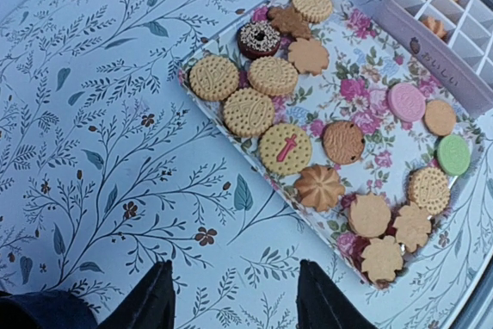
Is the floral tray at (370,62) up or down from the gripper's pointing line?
Up.
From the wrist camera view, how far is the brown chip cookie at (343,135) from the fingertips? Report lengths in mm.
200 mm.
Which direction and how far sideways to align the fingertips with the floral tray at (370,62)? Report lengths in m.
0.147 m to the right.
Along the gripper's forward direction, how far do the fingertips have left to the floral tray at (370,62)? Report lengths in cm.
23.3 cm.
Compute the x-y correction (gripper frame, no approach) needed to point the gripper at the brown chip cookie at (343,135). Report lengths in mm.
101 mm to the right, 32 mm down.
